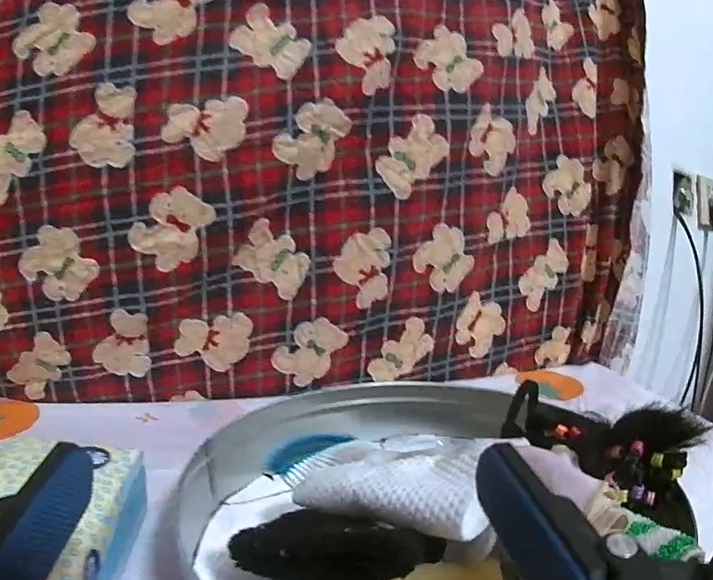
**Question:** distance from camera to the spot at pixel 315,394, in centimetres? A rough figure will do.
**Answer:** Its depth is about 32 centimetres.

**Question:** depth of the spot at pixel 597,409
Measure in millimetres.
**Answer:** I'd estimate 463 millimetres.

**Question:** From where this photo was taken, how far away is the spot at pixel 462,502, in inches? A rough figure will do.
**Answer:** The depth is 7 inches.

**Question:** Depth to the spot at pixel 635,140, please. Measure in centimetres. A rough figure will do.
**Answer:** The depth is 51 centimetres.

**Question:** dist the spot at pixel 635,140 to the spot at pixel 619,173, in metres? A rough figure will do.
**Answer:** I get 0.05 metres.

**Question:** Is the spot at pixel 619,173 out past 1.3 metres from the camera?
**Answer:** no

